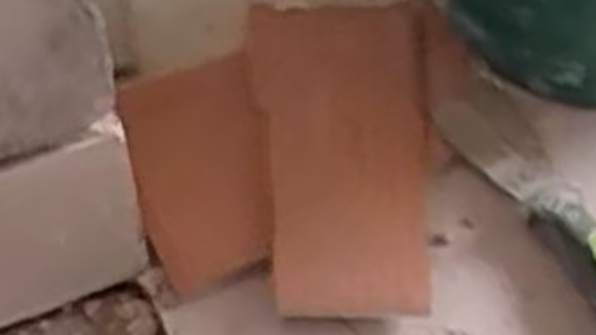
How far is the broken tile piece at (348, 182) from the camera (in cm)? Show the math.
Edge pixels: (328, 7), (354, 319)
Actual size ≈ 15.5 cm
Size in the image = √((354 − 328)² + (319 − 7)²) = 313 px
Focal length ≈ 1220 px
Distance = focal length × actual size ÷ size in the image = 1220 × 15.5 ÷ 313 = 60.4 cm
